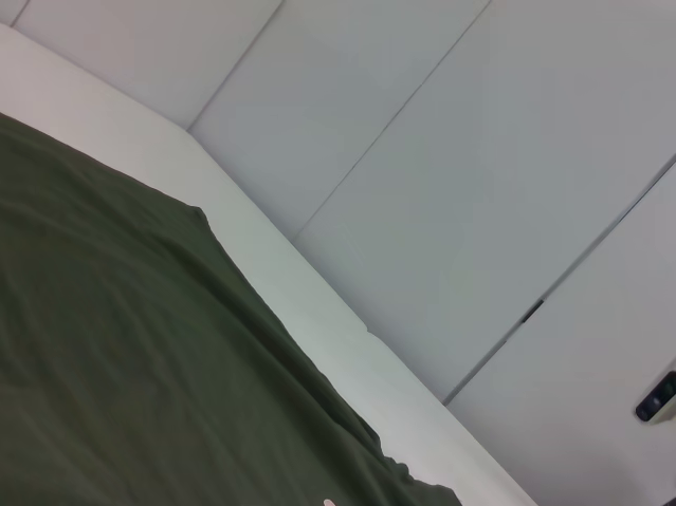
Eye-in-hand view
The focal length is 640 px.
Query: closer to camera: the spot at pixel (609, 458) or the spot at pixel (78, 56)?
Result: spot at pixel (609, 458)
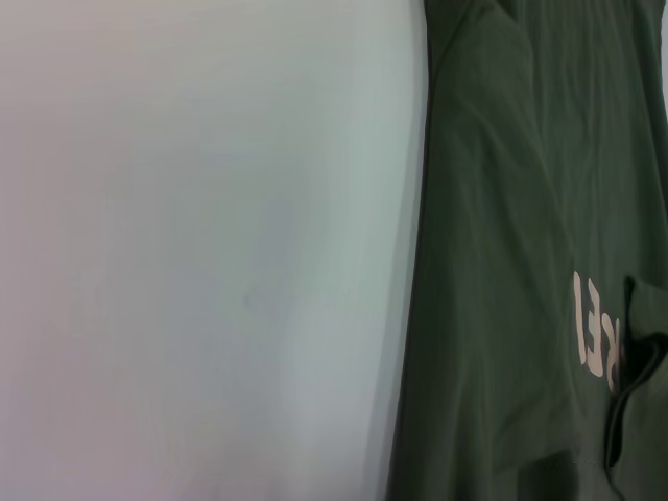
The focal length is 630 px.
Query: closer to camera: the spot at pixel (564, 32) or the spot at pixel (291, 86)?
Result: spot at pixel (291, 86)
